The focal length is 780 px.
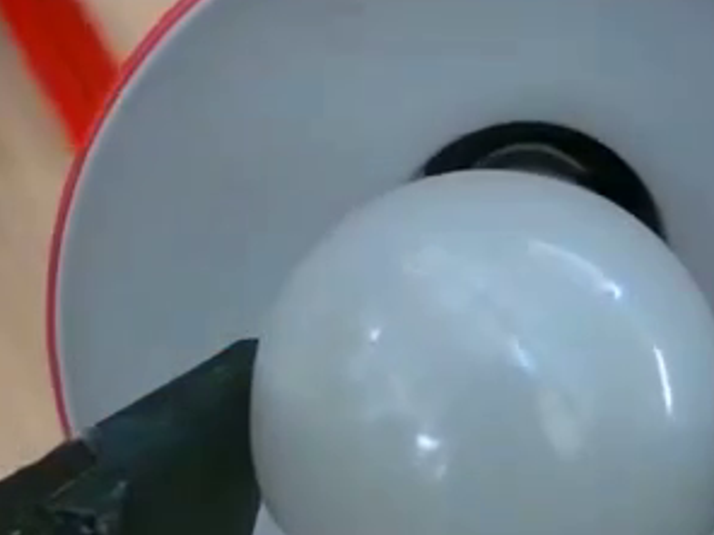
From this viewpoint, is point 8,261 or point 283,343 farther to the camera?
point 8,261

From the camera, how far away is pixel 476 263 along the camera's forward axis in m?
0.083

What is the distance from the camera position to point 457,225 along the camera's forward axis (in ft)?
0.281

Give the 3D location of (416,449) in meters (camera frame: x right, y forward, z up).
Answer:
(0.006, 0.080, -0.019)

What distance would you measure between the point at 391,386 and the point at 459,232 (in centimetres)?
1.8

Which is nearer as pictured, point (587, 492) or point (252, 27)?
point (587, 492)

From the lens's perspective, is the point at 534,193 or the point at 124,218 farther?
the point at 124,218

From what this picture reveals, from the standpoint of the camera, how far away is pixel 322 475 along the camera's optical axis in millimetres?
84

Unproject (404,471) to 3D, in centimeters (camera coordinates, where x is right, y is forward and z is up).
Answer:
(0.5, 8.0, -2.1)

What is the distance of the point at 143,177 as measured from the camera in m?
0.117

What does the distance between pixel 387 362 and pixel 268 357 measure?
1.5 cm

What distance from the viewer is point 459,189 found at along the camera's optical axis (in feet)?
0.294

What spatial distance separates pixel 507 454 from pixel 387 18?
0.062m

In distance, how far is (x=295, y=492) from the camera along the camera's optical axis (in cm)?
8.6

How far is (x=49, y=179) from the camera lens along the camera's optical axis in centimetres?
21.4

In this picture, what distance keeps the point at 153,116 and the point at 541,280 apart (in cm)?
6.2

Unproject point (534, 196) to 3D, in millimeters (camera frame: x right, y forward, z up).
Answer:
(21, 88, 8)

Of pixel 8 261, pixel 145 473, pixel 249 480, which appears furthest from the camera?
pixel 8 261

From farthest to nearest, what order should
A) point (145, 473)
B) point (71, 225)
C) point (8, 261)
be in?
point (8, 261), point (71, 225), point (145, 473)

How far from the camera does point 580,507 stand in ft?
0.255

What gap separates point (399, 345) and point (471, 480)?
1.6 cm

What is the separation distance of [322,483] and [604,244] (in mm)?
40

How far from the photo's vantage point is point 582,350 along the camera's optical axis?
79 mm
